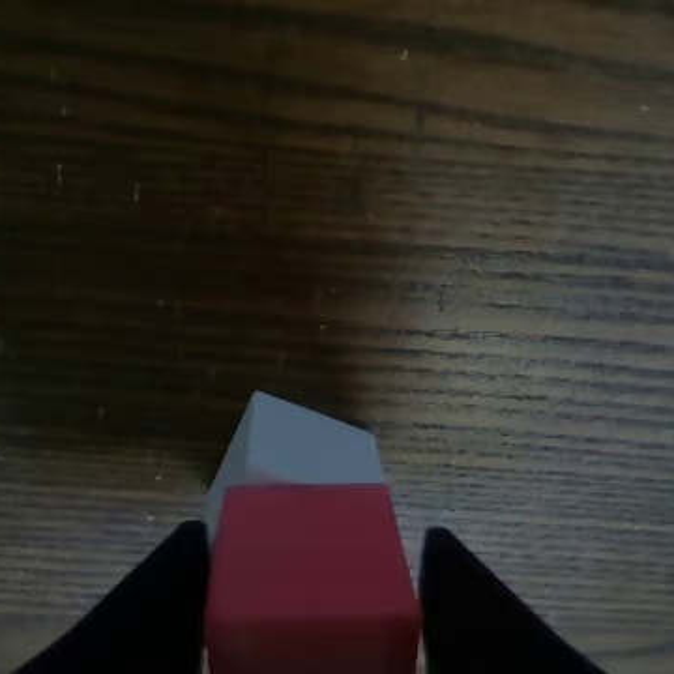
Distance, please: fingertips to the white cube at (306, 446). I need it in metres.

0.021m

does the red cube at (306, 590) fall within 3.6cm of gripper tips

Yes

